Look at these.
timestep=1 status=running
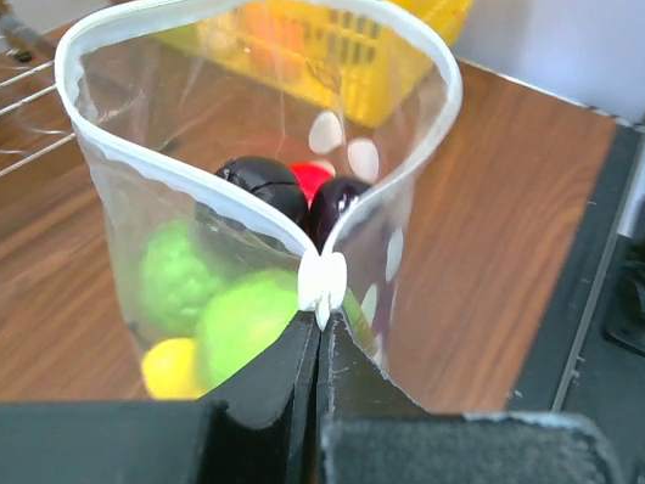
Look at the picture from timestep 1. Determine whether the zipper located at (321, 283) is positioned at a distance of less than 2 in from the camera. no
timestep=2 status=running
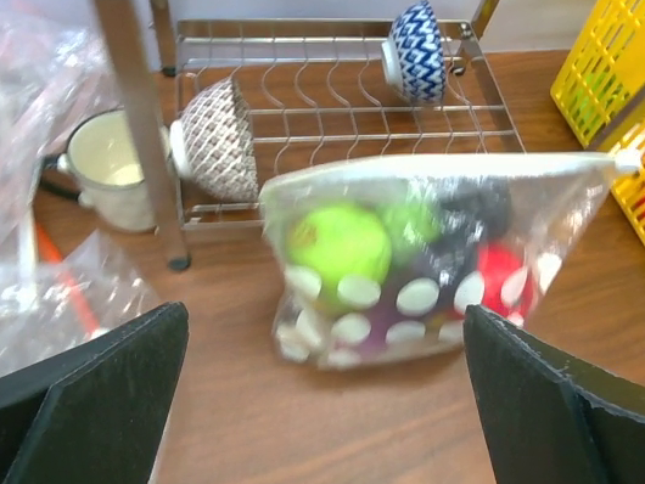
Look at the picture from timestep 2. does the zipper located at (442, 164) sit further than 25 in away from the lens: no
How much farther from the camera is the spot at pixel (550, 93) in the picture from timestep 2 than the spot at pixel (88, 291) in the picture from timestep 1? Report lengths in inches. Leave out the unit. 9.6
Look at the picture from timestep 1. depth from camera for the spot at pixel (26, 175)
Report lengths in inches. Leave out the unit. 15.5
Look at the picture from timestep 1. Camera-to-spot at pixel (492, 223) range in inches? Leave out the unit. 18.3
